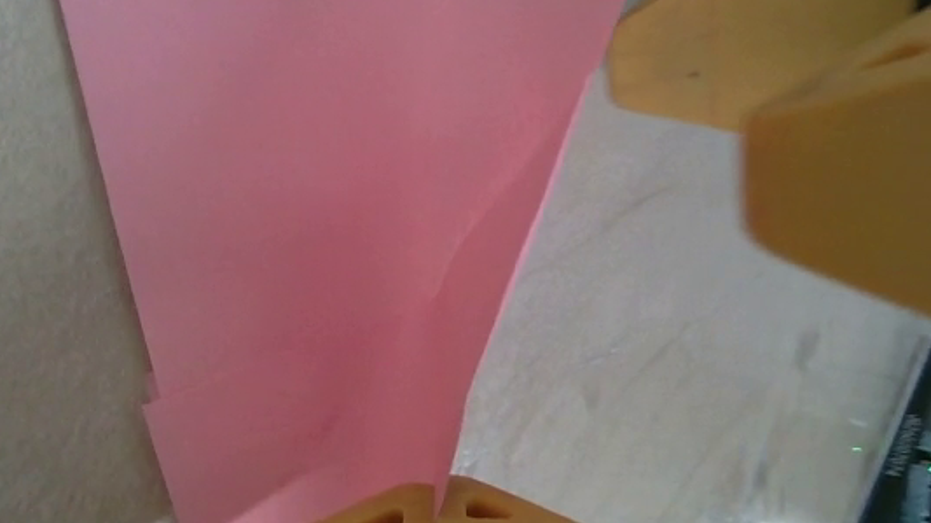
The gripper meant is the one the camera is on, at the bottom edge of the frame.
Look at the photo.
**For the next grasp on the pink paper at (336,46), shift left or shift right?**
left

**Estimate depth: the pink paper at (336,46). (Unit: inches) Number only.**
4.4

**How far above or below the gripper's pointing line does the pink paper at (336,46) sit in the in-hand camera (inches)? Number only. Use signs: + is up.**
2.1

